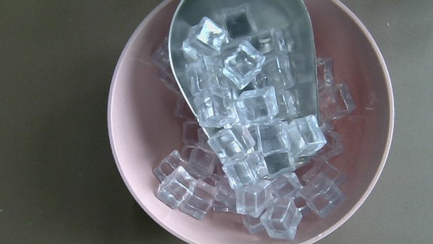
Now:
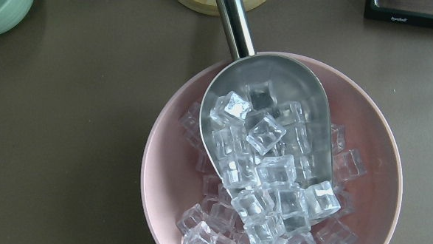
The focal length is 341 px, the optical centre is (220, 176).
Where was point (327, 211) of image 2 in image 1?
[312, 147]
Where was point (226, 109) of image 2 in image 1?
[199, 36]
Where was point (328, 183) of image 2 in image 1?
[313, 116]
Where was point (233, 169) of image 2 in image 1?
[209, 106]
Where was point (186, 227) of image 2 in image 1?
[163, 174]
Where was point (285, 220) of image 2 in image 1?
[266, 159]
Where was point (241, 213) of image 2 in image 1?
[220, 154]
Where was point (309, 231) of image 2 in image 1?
[293, 171]
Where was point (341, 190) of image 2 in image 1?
[329, 129]
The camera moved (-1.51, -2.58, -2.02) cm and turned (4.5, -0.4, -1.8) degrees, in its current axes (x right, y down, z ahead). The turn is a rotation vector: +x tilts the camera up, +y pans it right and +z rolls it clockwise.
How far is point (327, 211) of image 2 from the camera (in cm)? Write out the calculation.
Same point in image 1: (312, 147)
Lens distortion: small
Without the rotation = (312, 147) rotated by (-4.5, 0.4, 1.8) degrees = (315, 177)
Shift in y = 177 − 211 = -34 px
Pixels from centre = 177 − 176 = 1 px
Depth = (focal length × move down − pixels from centre × move ahead) ÷ shift = (341 × (-2.58) − 1 × (-2.02)) ÷ (-34) = (-879.78 − (-2.02)) ÷ (-34) = -877.76 ÷ (-34) = 25.8 cm
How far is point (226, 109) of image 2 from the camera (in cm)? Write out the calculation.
Same point in image 1: (199, 36)
Lens distortion: small
Without the rotation = (199, 36) rotated by (-4.5, 0.4, 1.8) degrees = (206, 66)
Shift in y = 66 − 109 = -43 px
Pixels from centre = 66 − 176 = -110 px
Depth = (focal length × move down − pixels from centre × move ahead) ÷ shift = (341 × (-2.58) − (-110) × (-2.02)) ÷ (-43) = (-879.78 − 222.2) ÷ (-43) = -1101.98 ÷ (-43) = 25.6 cm
